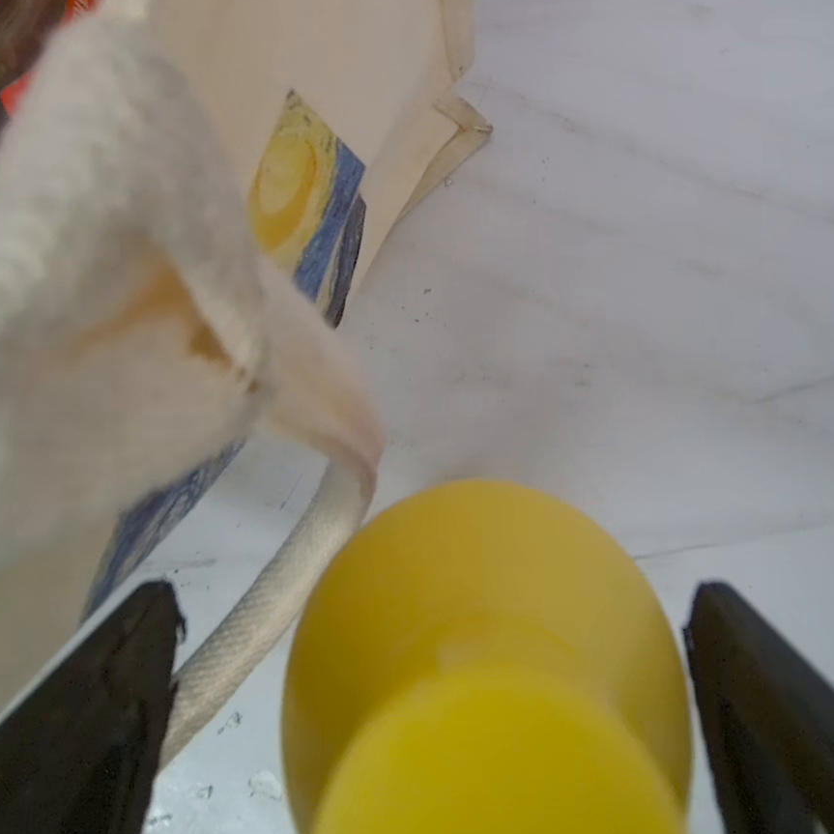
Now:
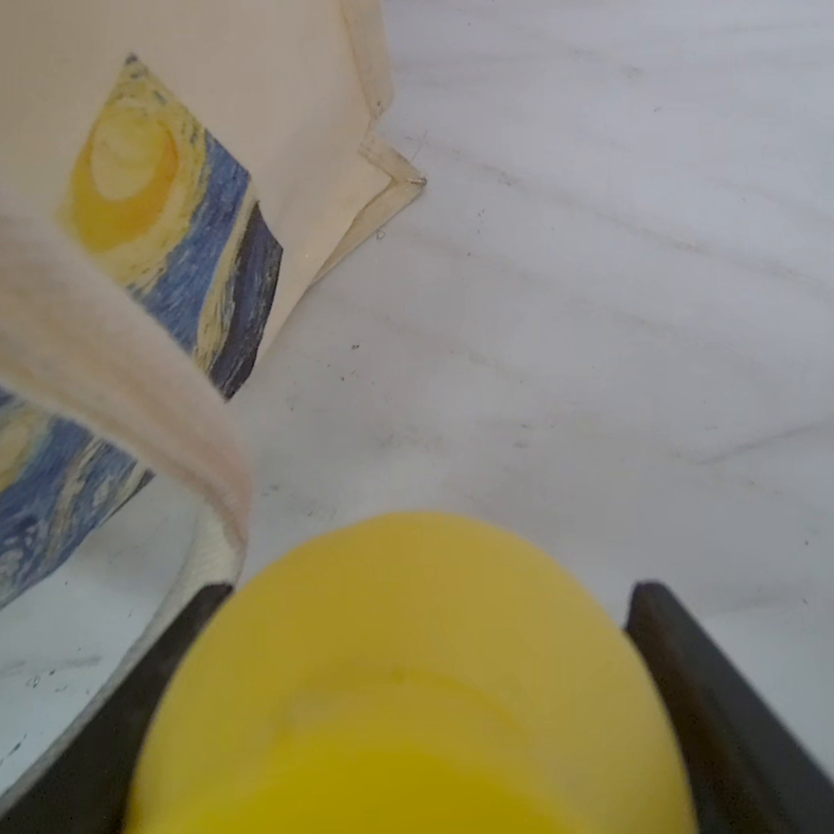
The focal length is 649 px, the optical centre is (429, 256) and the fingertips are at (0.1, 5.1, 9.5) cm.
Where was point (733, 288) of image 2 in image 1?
[792, 235]
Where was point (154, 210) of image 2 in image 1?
[298, 214]
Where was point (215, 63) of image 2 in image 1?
[341, 77]
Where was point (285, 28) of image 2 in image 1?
[393, 27]
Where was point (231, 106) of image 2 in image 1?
[350, 105]
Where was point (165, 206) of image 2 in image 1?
[305, 209]
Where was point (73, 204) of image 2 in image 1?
[251, 225]
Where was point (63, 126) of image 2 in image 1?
[245, 165]
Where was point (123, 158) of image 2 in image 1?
[279, 178]
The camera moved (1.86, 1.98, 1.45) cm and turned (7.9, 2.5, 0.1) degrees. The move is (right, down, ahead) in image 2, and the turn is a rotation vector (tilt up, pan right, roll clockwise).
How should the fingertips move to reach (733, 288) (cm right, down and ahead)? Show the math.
Same point in image 1: (792, 235)
Lens distortion: small, but non-square pixels can throw off triangulation
Depth ≈ 29.3 cm
Right of the camera ≈ 13.8 cm
Down from the camera ≈ 1.3 cm
From the fingertips = (right, down, depth) - fingertips = (13.8, 1.3, 29.3) - (0.1, 5.1, 9.5) = (13.7, -3.8, 19.8) cm
If I closed now, would that point be between the fingertips? no
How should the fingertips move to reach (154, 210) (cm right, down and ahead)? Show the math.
Same point in image 1: (298, 214)
Lens distortion: small
Without the rotation = (298, 214) rotated by (-7.9, -2.5, -0.1) degrees = (268, 304)
Parallax in x = 268 - 154 = 114 px
Pixels from centre = 268 - 429 = -161 px
Depth = (focal length * move right - pixels from centre * move ahead) / parallax = (649 * 1.86 - (-161) * 1.45) / 114 = (1207.14 - (-233.45)) / 114 = 1440.59 / 114 = 12.6 cm
Right of the camera = (x - centre x) * depth / focal length = (154 - 429) * 12.6 / 649 = -5.3 cm
Down from the camera = (y - centre y) * depth / focal length = (210 - 256) * 12.6 / 649 = -0.9 cm
From the fingertips = (right, down, depth) - fingertips = (-5.3, -0.9, 12.6) - (0.1, 5.1, 9.5) = (-5.4, -6.0, 3.1) cm
If I closed now, would that point be between the fingertips? no
